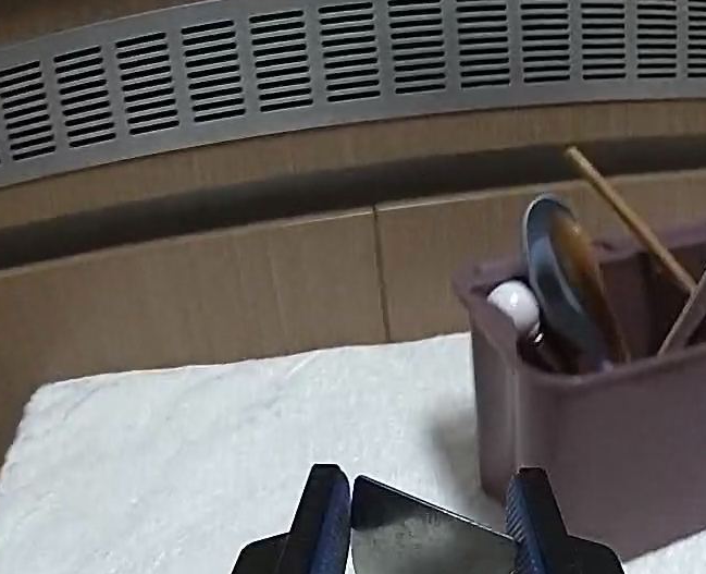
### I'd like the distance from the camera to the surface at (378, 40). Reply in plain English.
The distance between the lens and the surface at (378, 40) is 0.347 m.

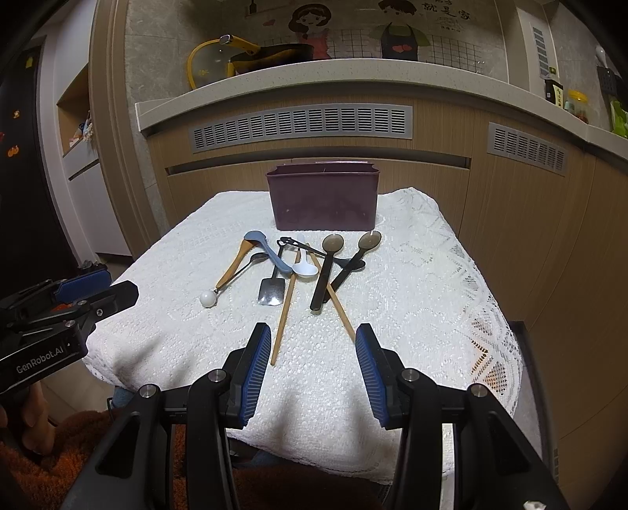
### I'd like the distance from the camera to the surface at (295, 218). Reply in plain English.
The distance between the lens and the surface at (295, 218) is 0.414 m.

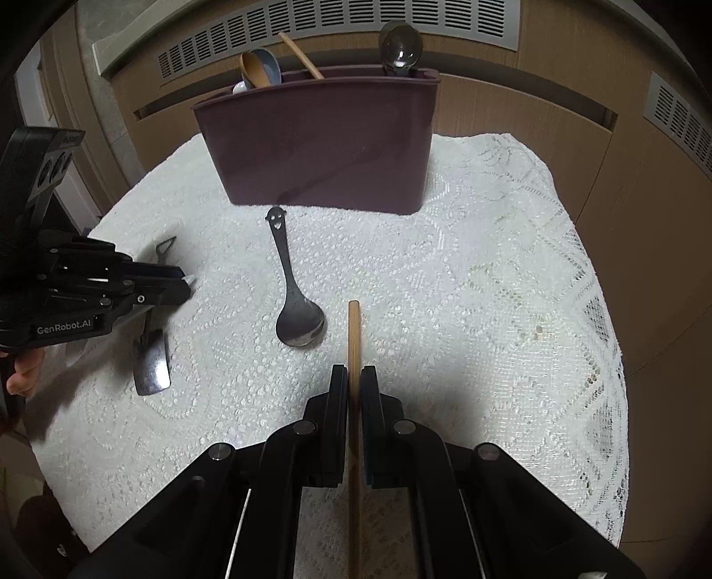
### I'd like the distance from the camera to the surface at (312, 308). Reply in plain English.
The distance between the lens and the surface at (312, 308) is 0.152 m.

